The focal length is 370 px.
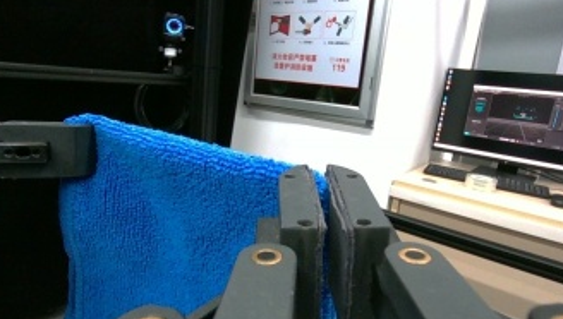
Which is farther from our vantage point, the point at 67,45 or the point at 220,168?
the point at 67,45

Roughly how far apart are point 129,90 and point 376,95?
0.90 meters

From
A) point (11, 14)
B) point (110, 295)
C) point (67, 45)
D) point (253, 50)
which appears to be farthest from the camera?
point (253, 50)

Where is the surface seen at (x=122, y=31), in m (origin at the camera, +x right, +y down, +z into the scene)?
(-0.558, -0.448, 1.325)

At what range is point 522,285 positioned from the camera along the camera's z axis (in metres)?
1.18

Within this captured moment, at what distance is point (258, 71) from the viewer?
1659 mm

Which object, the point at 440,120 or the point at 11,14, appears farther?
the point at 440,120

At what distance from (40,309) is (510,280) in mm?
1718

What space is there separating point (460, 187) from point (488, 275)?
31.0 cm

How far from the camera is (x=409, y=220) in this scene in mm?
1031

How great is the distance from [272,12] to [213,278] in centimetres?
156.7

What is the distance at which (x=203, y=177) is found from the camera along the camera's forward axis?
0.15 metres

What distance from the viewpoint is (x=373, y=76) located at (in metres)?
1.30

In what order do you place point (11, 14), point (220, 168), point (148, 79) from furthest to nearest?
point (148, 79)
point (11, 14)
point (220, 168)

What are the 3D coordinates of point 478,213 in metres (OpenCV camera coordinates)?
(0.632, 0.174, 1.184)

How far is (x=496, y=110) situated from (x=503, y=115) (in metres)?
0.03

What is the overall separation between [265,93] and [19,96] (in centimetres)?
89.4

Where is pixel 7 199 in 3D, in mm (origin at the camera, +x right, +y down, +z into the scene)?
(-919, 136, 1246)

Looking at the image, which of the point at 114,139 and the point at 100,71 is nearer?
the point at 114,139

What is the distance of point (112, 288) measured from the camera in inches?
7.37

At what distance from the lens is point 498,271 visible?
3.991 ft

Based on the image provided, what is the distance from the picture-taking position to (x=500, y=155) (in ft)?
4.96

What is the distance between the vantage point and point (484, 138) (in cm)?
154.3
